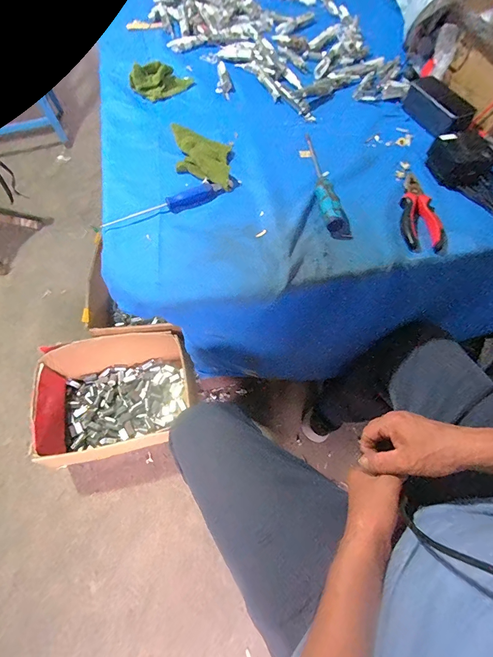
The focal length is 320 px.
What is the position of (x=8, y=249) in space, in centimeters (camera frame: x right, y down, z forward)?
(-86.2, -28.5, 117.4)

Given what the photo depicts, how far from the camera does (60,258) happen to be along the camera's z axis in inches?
48.37

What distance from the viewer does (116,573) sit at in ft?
2.605

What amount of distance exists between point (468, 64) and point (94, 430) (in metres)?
1.178

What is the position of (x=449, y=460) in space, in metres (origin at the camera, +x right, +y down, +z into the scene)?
(0.211, 0.137, 0.337)

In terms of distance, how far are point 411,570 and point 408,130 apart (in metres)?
0.679

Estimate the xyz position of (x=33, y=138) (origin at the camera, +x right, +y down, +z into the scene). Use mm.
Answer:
(-928, -828, 1414)

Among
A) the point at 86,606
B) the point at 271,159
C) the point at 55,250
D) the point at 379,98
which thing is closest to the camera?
the point at 271,159

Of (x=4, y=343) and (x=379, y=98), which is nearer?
(x=379, y=98)

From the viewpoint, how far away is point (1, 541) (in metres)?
0.807

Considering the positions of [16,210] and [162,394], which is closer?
[162,394]

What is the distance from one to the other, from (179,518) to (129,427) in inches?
10.89

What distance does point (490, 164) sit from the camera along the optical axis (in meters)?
0.522

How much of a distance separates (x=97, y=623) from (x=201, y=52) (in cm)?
131.6

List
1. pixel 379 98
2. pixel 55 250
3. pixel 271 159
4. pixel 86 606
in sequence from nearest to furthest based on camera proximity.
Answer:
1. pixel 271 159
2. pixel 379 98
3. pixel 86 606
4. pixel 55 250

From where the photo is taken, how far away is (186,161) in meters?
0.541

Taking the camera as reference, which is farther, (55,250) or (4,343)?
(55,250)

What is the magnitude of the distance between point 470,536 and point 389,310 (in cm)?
39.9

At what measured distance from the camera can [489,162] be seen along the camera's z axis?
519mm

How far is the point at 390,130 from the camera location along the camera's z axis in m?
0.599

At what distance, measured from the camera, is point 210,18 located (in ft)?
2.495

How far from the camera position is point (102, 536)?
0.833 meters

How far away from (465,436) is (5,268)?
1.448 meters
